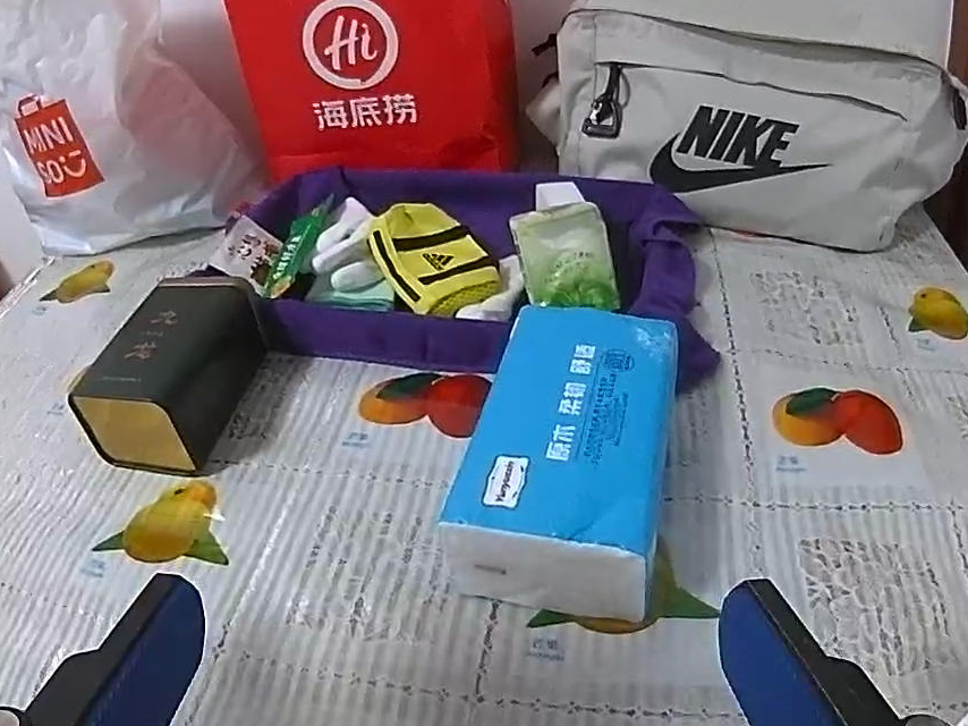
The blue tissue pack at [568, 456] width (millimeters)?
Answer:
88 mm.
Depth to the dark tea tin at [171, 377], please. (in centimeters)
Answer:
37.0 cm.
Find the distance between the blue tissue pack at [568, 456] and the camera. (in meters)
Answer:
0.297 m.
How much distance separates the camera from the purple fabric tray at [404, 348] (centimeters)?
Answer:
43.9 cm.
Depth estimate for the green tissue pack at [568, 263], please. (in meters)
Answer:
0.431 m.
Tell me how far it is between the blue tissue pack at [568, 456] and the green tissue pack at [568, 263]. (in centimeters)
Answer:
17.3 cm.
